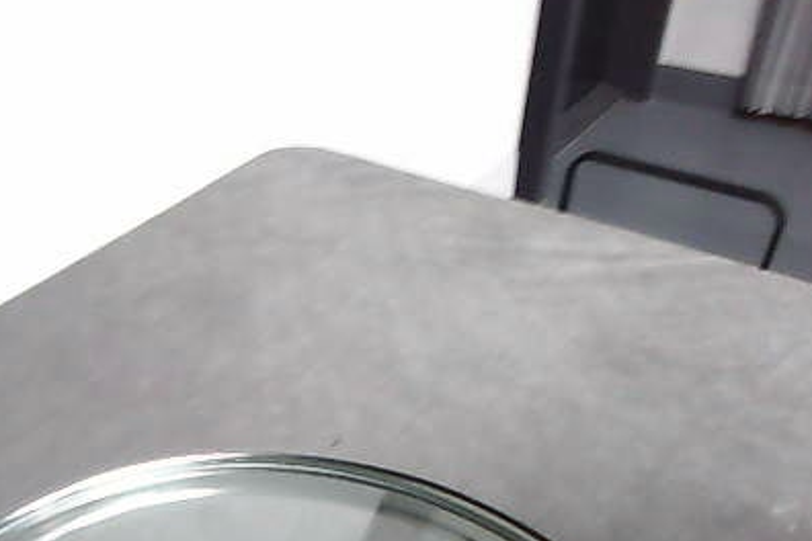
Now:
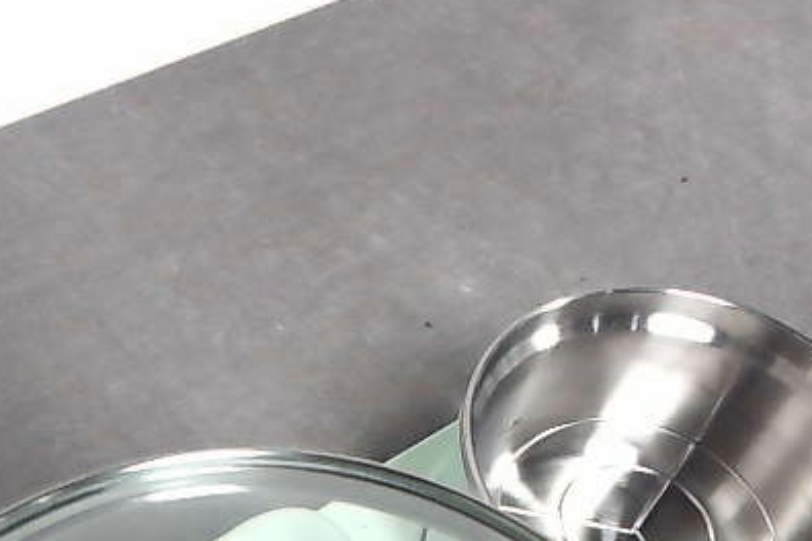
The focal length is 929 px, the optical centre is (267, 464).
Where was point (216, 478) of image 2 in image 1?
moved
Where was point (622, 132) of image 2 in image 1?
[263, 408]
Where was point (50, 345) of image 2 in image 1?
out of view
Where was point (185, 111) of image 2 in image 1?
out of view
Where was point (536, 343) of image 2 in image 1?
out of view
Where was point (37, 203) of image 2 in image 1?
out of view
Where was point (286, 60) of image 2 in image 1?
out of view
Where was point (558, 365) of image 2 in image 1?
out of view
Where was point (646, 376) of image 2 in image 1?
out of view
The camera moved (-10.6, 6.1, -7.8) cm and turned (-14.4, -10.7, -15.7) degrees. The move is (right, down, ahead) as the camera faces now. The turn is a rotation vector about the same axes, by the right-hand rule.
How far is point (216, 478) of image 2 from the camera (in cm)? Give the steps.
Same point in image 1: it moved, so can't triangulate
Estimated depth ≈ 18.5 cm
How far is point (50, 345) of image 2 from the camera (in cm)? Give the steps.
Same point in image 1: out of view, so can't triangulate
Estimated depth ≈ 51.5 cm
